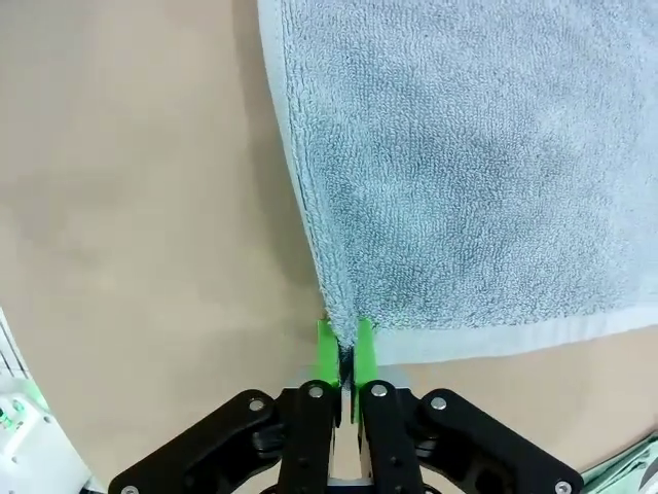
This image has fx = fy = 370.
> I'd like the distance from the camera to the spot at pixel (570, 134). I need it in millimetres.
133 millimetres
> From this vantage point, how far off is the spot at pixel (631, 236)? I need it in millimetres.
155 millimetres
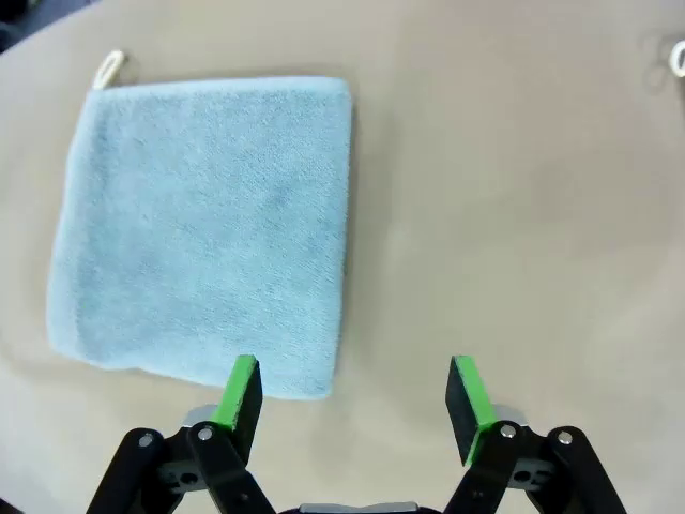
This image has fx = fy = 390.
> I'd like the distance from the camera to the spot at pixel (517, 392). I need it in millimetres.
226 millimetres
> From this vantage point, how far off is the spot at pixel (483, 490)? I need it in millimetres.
72 millimetres
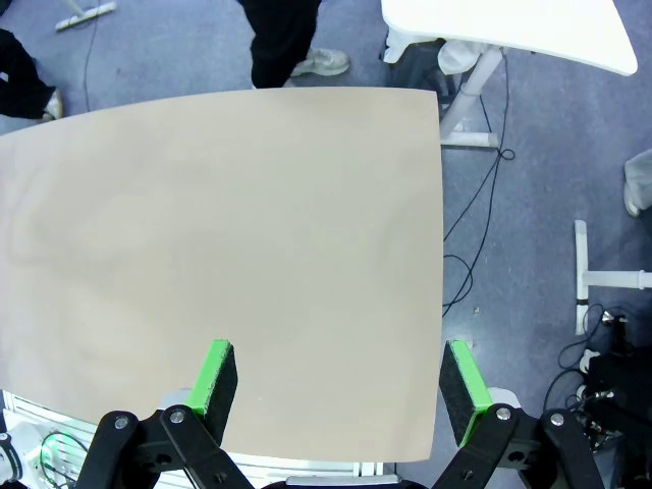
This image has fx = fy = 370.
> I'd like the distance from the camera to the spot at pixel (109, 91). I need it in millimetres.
1540 millimetres
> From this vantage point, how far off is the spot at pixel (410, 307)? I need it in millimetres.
534 millimetres
